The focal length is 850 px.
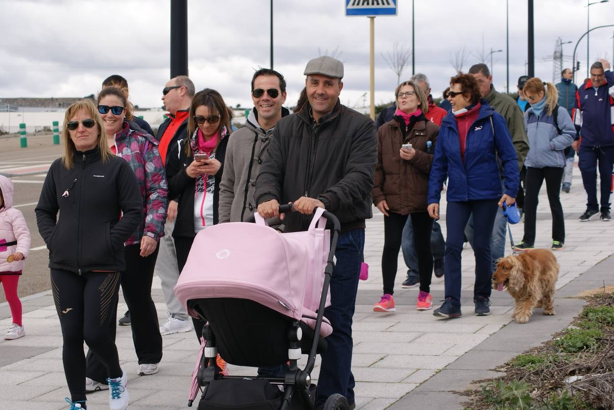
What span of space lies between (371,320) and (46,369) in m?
2.77

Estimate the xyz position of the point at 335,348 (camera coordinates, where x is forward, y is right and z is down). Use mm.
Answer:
(4750, 162, 804)

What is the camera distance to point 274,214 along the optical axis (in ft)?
14.3

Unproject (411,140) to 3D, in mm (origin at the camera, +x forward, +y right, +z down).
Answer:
(7945, 974, -608)

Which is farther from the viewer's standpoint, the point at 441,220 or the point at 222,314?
the point at 441,220

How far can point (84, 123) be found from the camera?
5.19 meters

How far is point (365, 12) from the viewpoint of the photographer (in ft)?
38.8

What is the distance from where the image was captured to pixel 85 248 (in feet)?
16.4

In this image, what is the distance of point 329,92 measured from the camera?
15.6 feet

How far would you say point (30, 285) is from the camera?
1012 centimetres

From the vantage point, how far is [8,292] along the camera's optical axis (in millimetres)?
7438

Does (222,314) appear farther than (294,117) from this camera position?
No

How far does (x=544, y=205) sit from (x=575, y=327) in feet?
33.2

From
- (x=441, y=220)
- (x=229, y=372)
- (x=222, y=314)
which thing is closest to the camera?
(x=222, y=314)

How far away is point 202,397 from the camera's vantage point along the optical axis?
153 inches

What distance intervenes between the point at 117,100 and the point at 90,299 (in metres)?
1.62

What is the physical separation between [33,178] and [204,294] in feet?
69.4

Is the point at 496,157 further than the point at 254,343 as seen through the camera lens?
Yes

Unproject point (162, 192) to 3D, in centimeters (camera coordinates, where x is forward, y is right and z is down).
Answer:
(589, -100, -9)

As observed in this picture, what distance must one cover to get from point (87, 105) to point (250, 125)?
1.12 metres

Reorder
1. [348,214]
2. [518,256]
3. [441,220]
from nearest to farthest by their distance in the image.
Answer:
[348,214] → [518,256] → [441,220]

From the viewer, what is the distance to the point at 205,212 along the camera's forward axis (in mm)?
6215

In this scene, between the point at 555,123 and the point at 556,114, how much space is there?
0.12m
